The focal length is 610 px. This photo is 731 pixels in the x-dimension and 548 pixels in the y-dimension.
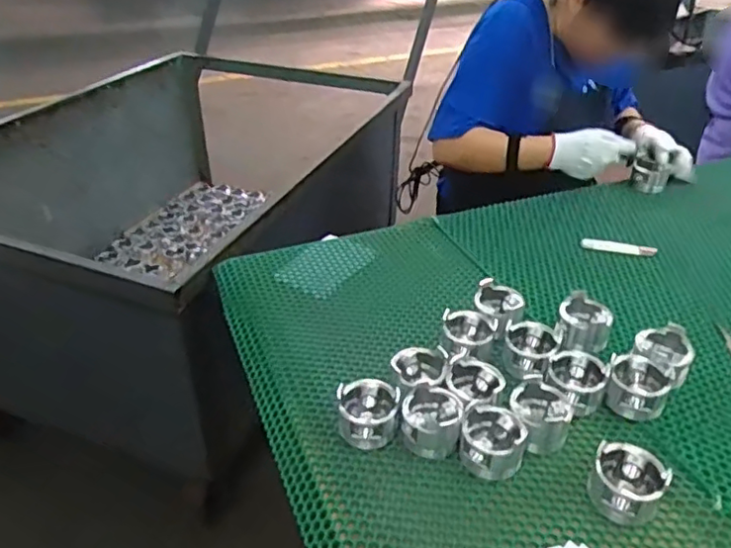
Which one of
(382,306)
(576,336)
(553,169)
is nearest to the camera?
(576,336)

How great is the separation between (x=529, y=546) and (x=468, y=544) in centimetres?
5.6

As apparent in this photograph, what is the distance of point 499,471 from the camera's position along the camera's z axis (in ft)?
2.03

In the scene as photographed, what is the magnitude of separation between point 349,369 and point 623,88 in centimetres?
98.5

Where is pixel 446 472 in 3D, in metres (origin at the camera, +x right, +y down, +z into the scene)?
(0.083, 0.204, 0.631)

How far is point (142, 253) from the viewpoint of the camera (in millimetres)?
1659

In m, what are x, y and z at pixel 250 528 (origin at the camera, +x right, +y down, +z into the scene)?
(-0.326, 0.724, 1.745)

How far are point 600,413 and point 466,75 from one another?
2.316 feet

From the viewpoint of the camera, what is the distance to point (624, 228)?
103.5 cm

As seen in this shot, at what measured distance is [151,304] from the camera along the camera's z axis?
1413mm

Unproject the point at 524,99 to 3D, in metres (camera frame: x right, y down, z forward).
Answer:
(0.315, -0.345, 1.206)

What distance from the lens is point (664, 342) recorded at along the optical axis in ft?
2.41

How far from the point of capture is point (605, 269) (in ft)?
3.06

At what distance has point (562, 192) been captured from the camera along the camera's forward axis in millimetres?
1153

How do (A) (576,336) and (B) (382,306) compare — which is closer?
(A) (576,336)

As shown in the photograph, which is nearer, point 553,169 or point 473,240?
point 473,240

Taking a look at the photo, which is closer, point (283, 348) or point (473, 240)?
point (283, 348)

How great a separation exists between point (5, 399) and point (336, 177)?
85.1 centimetres

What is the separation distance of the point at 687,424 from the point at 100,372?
1.34 metres

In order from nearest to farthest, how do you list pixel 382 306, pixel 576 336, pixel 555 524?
pixel 555 524 < pixel 576 336 < pixel 382 306

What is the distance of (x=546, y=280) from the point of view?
2.977 feet

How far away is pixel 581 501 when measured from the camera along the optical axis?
60.5cm

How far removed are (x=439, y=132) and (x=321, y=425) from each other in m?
0.68
